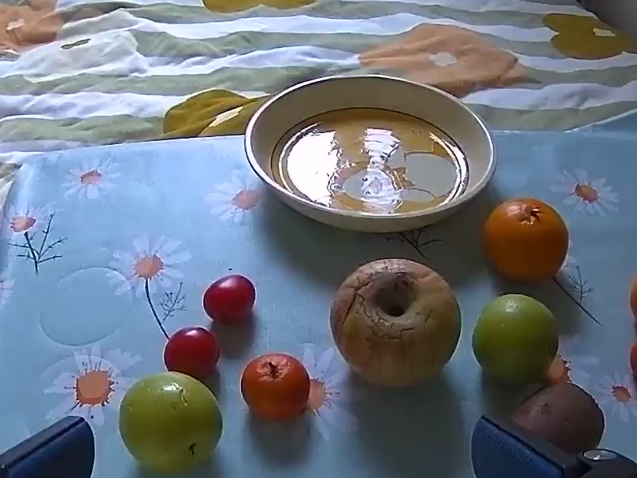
- Of the two, the green apple located at <171, 415> and the cream bowl, which is closest to the camera?
- the green apple
- What would you say the width of the green apple located at <171, 415> is?
- approximately 5.3 cm
- Between the cream bowl located at <315, 98> and the green apple located at <171, 415>, what's the distance?
- approximately 33.9 cm
